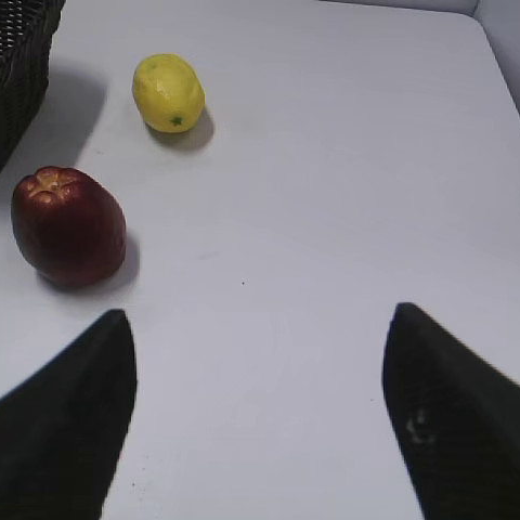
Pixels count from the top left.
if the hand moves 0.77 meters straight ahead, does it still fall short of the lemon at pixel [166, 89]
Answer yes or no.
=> no
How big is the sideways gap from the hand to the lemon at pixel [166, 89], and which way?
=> 0.075 meters left
